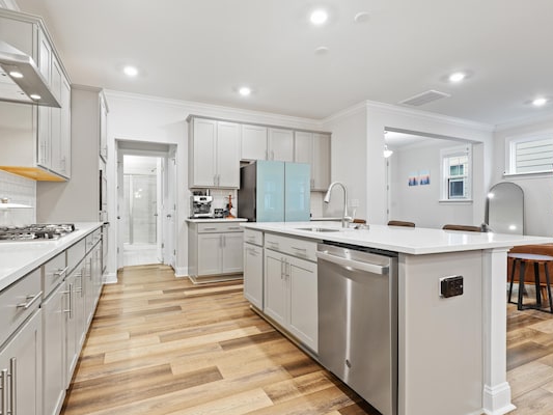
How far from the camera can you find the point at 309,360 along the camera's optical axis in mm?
2196

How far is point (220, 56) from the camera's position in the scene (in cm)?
339

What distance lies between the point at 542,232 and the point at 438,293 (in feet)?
19.6

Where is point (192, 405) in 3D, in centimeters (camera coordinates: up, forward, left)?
(-111, 168, 48)

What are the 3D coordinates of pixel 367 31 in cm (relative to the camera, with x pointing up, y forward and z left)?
(170, 293, -87)

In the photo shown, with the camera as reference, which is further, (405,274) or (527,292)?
(527,292)

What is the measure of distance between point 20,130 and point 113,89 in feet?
8.14

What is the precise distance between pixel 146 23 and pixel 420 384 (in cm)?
343

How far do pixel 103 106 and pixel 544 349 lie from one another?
507 centimetres

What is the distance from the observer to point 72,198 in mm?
3175

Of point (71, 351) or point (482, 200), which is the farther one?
point (482, 200)

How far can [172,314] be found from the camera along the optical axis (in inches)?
120

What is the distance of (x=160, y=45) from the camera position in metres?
3.13

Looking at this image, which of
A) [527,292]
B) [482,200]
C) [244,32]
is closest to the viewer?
[244,32]

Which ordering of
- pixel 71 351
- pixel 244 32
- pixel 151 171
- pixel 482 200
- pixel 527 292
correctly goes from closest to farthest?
1. pixel 71 351
2. pixel 244 32
3. pixel 527 292
4. pixel 482 200
5. pixel 151 171

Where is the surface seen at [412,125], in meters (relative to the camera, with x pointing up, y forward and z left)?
(1.46, 5.39, -2.38)

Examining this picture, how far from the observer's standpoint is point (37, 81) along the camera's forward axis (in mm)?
1763

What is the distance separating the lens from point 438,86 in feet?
14.1

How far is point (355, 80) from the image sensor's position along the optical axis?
4084 millimetres

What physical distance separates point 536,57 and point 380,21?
2115 millimetres

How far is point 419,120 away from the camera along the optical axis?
18.0 ft

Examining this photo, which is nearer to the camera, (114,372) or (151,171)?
(114,372)

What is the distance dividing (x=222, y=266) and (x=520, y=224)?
5.67 meters
